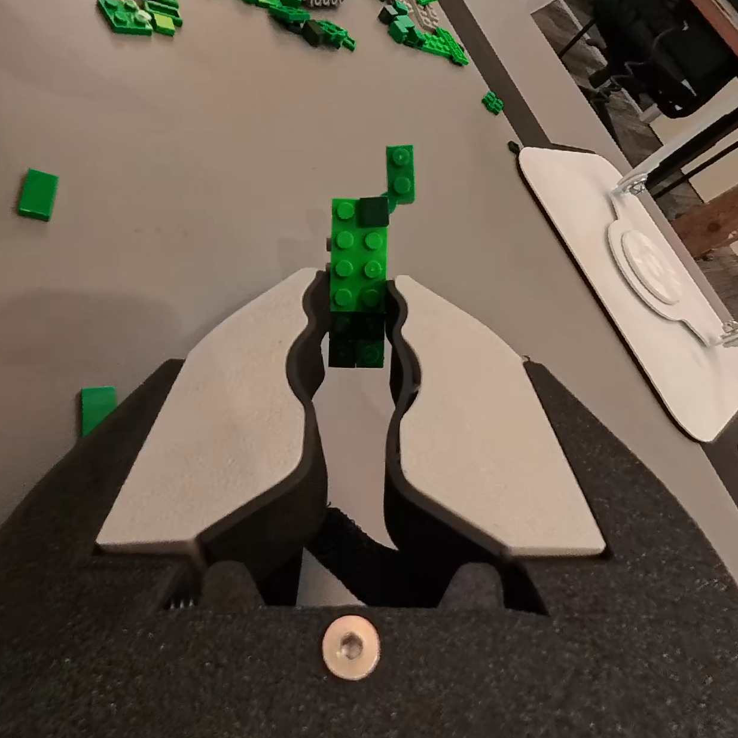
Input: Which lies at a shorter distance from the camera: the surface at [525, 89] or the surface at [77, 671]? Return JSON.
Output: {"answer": "surface at [77, 671]"}
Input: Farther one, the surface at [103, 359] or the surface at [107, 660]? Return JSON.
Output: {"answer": "surface at [103, 359]"}
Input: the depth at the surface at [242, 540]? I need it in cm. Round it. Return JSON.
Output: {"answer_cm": 7}
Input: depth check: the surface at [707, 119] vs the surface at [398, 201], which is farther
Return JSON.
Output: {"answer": "surface at [707, 119]"}
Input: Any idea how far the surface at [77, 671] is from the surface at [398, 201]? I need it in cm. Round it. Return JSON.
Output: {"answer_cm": 12}
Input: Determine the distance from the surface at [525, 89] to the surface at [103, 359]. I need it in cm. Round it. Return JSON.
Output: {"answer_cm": 41}
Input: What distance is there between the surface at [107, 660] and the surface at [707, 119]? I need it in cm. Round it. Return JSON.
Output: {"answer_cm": 43}
